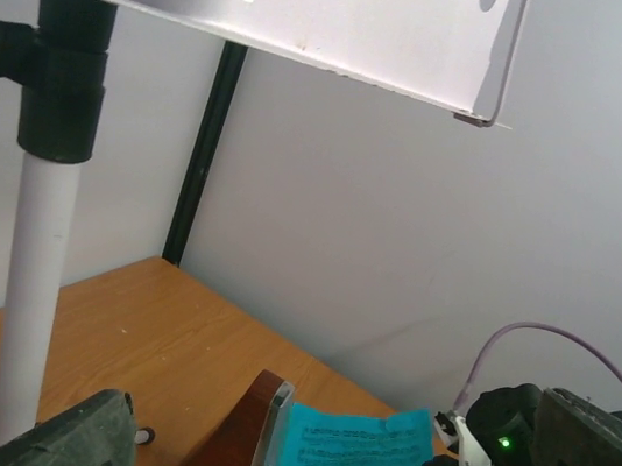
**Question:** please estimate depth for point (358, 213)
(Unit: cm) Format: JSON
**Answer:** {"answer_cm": 77.6}

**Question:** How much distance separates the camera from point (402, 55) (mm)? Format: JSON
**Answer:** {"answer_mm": 200}

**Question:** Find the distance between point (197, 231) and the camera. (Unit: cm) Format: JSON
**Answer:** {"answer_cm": 93.4}

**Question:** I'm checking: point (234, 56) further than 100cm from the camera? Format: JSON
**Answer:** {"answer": false}

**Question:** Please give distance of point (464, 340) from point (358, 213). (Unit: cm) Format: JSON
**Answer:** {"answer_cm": 27.4}

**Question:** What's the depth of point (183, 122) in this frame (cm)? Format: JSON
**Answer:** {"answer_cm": 80.1}

